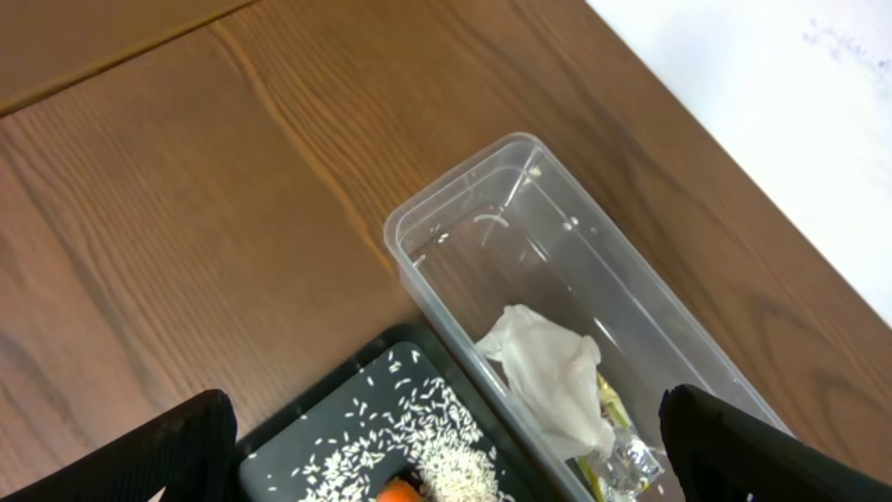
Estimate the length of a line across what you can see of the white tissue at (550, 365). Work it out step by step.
Physical size ≈ 12.7 cm
Edge pixels: (508, 307), (611, 448)
Size in the image = √((611 − 508)² + (448 − 307)²) = 175 px
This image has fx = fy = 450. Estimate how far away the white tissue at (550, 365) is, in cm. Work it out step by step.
Depth = focal length × physical size / size in the image = 450 × 12.7 / 175 = 32.7 cm
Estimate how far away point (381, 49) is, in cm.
44.2
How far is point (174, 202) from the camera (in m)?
0.369
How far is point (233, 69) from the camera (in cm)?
41.2
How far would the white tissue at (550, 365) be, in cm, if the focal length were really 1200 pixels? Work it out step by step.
Depth = focal length × physical size / size in the image = 1200 × 12.7 / 175 = 87.1 cm
